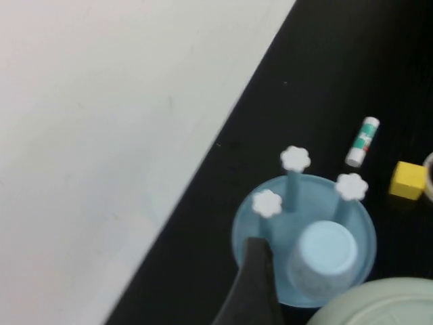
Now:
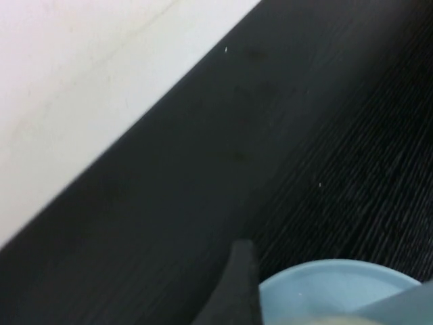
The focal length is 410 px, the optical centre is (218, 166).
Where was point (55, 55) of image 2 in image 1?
[136, 201]
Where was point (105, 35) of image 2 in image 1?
[153, 181]
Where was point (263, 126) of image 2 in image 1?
[243, 189]
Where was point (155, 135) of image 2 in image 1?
[187, 208]
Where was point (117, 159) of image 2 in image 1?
[171, 227]
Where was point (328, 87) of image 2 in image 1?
[274, 157]
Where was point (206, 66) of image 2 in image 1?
[205, 162]
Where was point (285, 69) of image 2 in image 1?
[249, 152]
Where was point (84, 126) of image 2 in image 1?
[152, 219]
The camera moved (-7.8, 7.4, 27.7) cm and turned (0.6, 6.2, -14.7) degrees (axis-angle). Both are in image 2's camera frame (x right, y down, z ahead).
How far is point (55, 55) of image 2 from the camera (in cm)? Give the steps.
Same point in image 1: (136, 201)
Lens distortion: small
Without the rotation = (136, 201) rotated by (-0.6, -6.2, 14.7) degrees = (82, 178)
Parallax in y = 178 - 55 = 123 px
Pixels from centre = 178 - 166 = 12 px
Depth = (focal length * move down - pixels from centre * move ahead) / parallax = (410 * 7.4 - 12 * 27.7) / 123 = (3034 - 332.4) / 123 = 2701.6 / 123 = 22.0 cm
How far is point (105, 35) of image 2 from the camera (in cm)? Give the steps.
Same point in image 1: (153, 181)
Lens distortion: small
Without the rotation = (153, 181) rotated by (-0.6, -6.2, 14.7) degrees = (105, 163)
Parallax in y = 163 - 35 = 128 px
Pixels from centre = 163 - 166 = -3 px
Depth = (focal length * move down - pixels from centre * move ahead) / parallax = (410 * 7.4 - (-3) * 27.7) / 128 = (3034 - (-83.1)) / 128 = 3117.1 / 128 = 24.4 cm
